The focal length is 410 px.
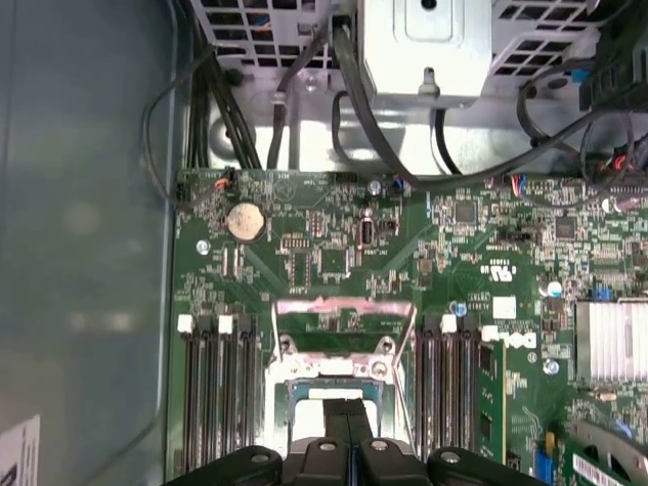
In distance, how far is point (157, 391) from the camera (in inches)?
8.26

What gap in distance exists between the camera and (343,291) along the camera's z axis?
0.738 ft

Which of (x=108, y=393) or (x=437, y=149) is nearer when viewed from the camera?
(x=108, y=393)

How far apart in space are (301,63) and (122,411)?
0.20 m

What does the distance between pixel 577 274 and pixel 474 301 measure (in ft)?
0.20

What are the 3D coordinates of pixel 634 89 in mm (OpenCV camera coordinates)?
(127, -63, 166)

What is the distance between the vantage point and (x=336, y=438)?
11.4cm

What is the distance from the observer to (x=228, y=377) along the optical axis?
0.714 feet

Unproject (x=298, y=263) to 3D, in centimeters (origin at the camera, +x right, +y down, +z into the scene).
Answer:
(-1.4, 1.1, 22.5)

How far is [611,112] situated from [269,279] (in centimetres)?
18.7

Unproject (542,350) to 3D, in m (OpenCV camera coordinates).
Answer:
(0.122, 0.060, 0.226)

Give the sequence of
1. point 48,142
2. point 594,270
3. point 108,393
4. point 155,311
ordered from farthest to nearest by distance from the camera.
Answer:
1. point 594,270
2. point 155,311
3. point 108,393
4. point 48,142

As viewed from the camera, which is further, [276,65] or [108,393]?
[276,65]

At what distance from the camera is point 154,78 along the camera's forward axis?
199 mm

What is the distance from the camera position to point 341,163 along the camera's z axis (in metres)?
0.24

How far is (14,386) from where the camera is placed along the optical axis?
10.7cm

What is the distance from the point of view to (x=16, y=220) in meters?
0.11

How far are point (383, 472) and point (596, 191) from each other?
217 mm

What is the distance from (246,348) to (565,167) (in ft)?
0.71

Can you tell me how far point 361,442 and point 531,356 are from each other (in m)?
0.16

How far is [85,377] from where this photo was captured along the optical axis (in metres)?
0.14

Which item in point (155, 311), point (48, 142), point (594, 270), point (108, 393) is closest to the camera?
point (48, 142)
